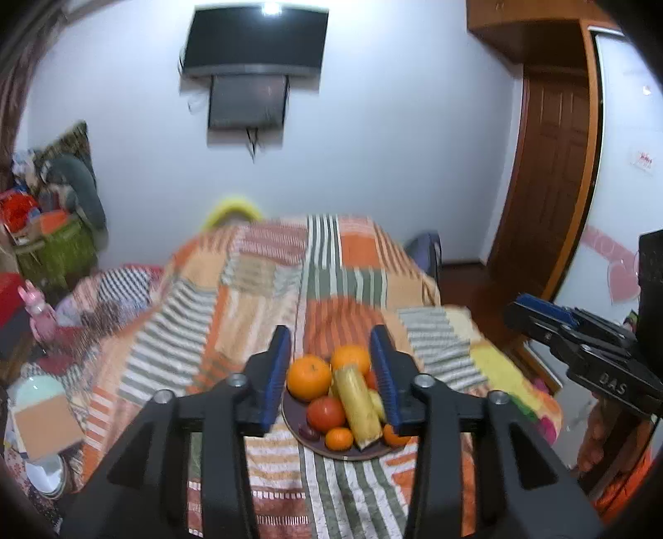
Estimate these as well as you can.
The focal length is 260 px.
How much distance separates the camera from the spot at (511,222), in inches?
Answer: approx. 69.5 in
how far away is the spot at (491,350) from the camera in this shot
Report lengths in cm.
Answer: approx. 47.5 cm
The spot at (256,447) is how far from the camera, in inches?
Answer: approx. 10.0 in
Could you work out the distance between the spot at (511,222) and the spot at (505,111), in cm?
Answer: approx. 98.0 cm
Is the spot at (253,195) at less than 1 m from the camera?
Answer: no
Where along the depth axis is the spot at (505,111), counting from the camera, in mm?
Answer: approx. 1472 mm
